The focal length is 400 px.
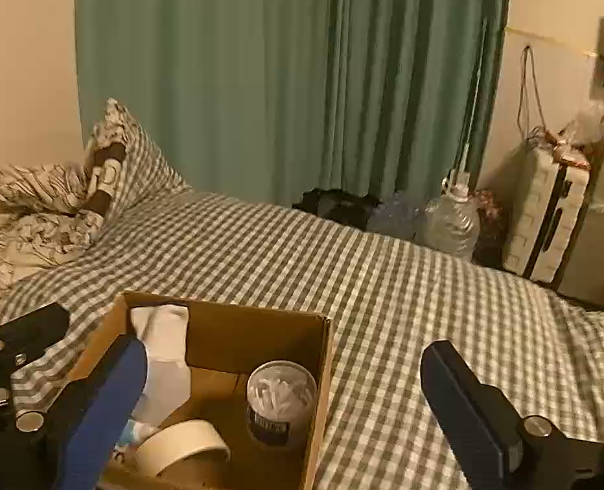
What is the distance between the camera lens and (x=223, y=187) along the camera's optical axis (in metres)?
1.51

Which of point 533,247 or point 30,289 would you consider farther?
point 533,247

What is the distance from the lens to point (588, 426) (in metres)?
0.36

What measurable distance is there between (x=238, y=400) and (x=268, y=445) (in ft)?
0.28

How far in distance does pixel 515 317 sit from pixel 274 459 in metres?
0.39

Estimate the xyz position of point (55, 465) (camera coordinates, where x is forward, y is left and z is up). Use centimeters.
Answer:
(6.6, 5.3, -4.9)

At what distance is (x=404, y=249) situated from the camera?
2.184 feet

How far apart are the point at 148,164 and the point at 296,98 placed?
4.305ft

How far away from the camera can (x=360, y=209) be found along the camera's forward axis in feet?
7.54

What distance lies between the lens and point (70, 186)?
633 mm

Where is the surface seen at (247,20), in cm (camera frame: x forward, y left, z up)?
(131.2, 19.5, 83.6)

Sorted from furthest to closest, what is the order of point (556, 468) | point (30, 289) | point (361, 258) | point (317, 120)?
point (317, 120), point (361, 258), point (30, 289), point (556, 468)

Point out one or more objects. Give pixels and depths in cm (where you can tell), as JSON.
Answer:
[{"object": "cardboard box", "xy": [317, 355]}, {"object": "sock", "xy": [166, 330], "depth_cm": 37.2}]

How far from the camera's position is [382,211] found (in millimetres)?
1870

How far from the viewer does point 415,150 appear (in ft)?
7.05

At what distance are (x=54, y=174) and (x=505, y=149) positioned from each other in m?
2.06

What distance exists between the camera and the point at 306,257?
62.7 centimetres

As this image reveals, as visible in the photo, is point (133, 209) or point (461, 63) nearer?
point (133, 209)
